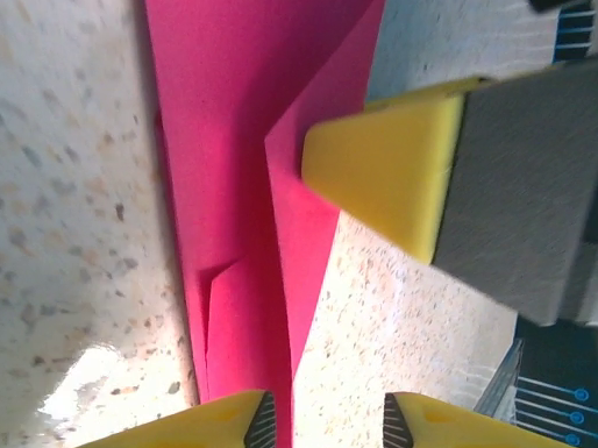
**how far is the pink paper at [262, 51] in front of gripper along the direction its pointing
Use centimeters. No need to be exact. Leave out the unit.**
6

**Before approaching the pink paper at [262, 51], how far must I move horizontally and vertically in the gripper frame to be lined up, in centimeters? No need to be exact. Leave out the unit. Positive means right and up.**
-2, 6

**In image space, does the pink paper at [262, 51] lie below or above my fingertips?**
above

